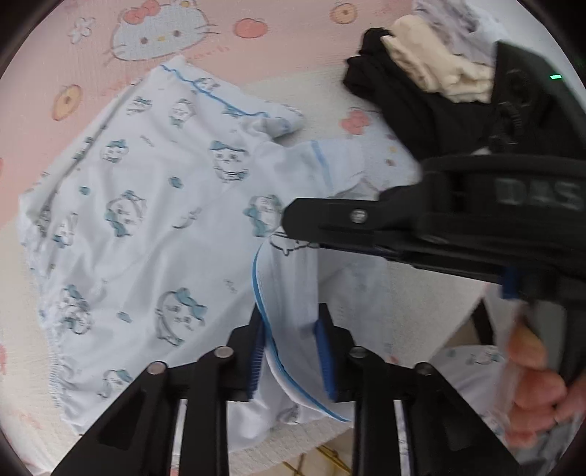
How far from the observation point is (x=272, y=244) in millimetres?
118

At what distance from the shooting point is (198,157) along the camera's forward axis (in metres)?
0.178

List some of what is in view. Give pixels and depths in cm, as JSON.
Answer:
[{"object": "printed garment", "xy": [146, 219], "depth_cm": 15.4}]

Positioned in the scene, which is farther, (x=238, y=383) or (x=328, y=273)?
(x=328, y=273)

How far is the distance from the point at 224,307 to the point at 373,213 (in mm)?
114

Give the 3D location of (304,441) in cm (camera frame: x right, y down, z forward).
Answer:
(1.2, 16.3, 14.0)

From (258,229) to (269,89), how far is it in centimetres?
19.0

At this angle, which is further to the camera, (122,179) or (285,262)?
(122,179)

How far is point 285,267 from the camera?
116 mm

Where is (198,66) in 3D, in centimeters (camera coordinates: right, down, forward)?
(-13.3, -26.3, 22.7)

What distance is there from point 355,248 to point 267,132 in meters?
0.156

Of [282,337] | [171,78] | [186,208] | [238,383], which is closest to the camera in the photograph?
[238,383]

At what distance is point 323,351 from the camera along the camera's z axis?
88 millimetres

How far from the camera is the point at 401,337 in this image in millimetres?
165

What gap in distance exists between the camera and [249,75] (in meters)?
0.231

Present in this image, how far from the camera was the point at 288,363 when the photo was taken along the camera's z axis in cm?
10.6

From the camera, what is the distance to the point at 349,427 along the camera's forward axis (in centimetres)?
14.6

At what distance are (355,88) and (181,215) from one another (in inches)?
10.50
